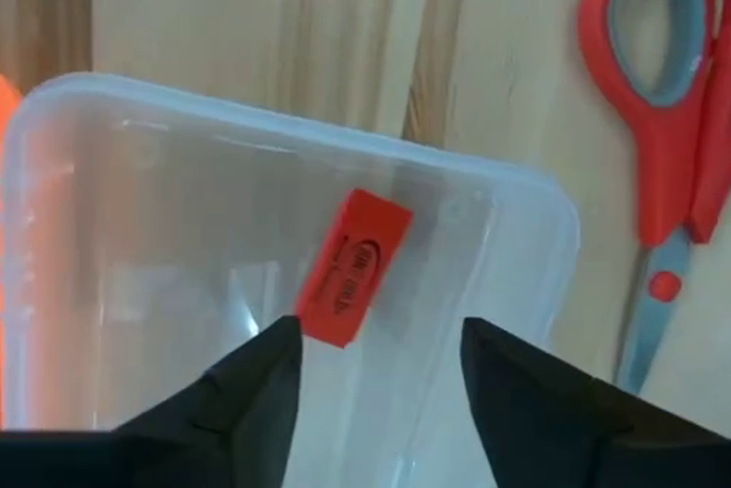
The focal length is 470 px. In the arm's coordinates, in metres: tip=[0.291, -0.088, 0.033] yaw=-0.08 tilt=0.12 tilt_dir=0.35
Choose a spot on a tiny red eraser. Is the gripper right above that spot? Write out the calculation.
Tiny red eraser: at (355, 269)
Where the gripper would land: (367, 284)
Gap right in the image ≈ -0.003 m
Gap up in the image ≈ 0.005 m
Image right, in the arm's axes = (cos(yaw), sin(yaw)) = (cos(-0.08), sin(-0.08)) = (0.997, -0.080)
Image up, in the arm's axes = (-sin(yaw), cos(yaw)) = (0.080, 0.997)
Move = gap right × image right + gap up × image up = -0.003 × (0.997, -0.080) + 0.005 × (0.080, 0.997) = (-0.003, 0.005) m
New position = tip + move = (0.291, -0.088) + (-0.003, 0.005) = (0.288, -0.083) m
Length of the move = √((-0.003)² + 0.005²) = 0.006 m
Lined up (within 0.02 m)? 0.006 < 0.02, so yes
